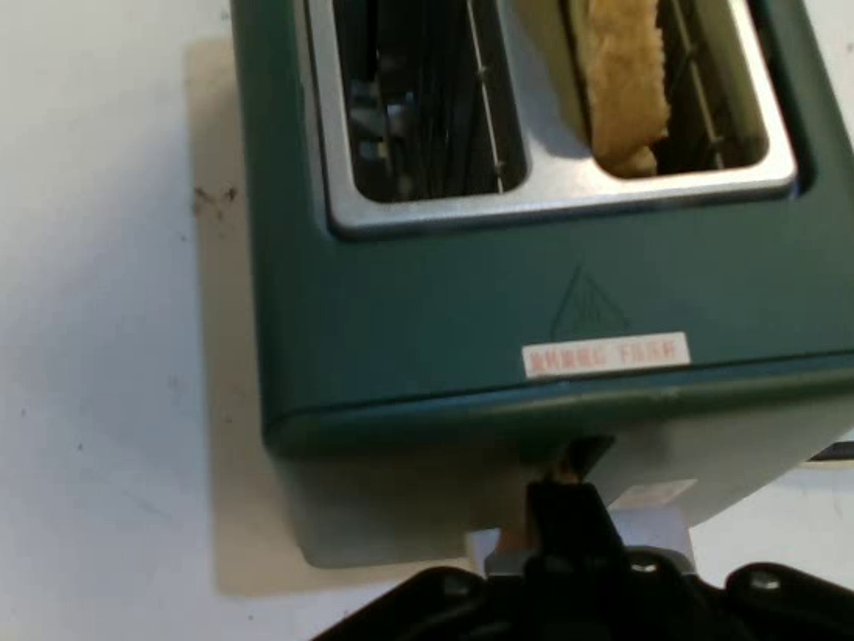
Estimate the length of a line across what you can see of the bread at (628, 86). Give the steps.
Physical size ≈ 1.5 cm
Endpoints: (587, 91), (665, 83)
Size in the image = √((665 - 587)² + (91 - 83)²) = 78 px
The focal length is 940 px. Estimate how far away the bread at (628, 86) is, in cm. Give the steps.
Depth = focal length · physical size / size in the image = 940 · 1.5 / 78 = 18.1 cm
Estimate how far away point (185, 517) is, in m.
0.334
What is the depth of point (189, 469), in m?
0.339
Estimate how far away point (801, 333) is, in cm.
17.5
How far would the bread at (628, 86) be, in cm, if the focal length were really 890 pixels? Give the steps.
Depth = focal length · physical size / size in the image = 890 · 1.5 / 78 = 17.1 cm
